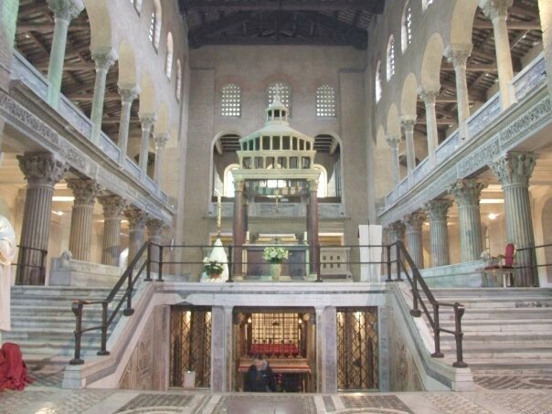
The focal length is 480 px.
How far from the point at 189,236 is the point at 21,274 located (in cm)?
1532

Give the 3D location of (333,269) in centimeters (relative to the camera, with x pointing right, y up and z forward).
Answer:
(300, -327, 2531)

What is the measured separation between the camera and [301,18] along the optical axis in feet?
99.1

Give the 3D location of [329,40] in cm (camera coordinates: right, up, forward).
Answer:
(334, 1038, 3006)

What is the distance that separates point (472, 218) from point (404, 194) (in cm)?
588

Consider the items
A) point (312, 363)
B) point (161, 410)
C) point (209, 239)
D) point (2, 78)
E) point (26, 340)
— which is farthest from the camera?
point (209, 239)

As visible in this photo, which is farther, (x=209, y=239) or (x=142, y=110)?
(x=209, y=239)

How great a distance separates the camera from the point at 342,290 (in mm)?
10711

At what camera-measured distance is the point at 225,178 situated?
105ft

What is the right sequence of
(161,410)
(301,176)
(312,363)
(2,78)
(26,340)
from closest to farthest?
(161,410)
(26,340)
(2,78)
(312,363)
(301,176)

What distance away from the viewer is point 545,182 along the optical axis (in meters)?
18.6

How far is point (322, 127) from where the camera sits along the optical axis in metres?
29.2

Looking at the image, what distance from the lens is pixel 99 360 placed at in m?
6.36

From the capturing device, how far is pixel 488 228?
28250 millimetres

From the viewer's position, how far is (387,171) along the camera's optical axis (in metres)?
26.8

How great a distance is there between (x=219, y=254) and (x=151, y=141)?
13.9 meters

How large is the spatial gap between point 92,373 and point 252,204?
2199cm

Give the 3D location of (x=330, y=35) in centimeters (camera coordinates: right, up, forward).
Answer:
(344, 1087, 3047)

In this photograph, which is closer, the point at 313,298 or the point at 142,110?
the point at 313,298

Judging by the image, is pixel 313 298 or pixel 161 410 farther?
pixel 313 298

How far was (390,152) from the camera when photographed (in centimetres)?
2709

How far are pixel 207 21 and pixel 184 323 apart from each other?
23544 millimetres

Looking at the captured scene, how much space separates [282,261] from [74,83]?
1511 centimetres
